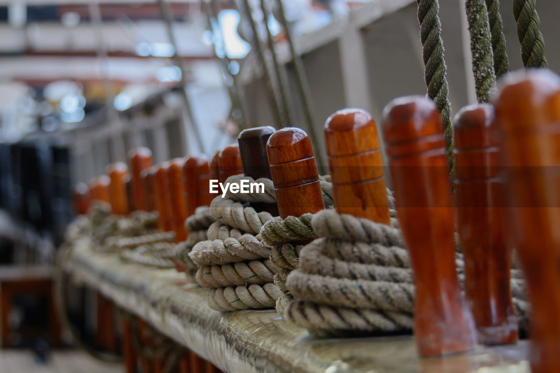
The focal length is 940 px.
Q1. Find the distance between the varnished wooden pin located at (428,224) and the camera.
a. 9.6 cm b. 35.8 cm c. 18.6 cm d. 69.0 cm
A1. d

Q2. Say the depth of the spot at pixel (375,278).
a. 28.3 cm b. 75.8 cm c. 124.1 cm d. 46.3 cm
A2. b

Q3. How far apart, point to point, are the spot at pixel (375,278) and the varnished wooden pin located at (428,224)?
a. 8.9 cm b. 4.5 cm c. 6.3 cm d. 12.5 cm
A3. a

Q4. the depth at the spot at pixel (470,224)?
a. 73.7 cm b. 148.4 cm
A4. a

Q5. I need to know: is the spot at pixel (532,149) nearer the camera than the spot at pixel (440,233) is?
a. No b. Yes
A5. b

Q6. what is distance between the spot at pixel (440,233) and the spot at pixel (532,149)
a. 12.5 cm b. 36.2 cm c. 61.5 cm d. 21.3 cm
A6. a

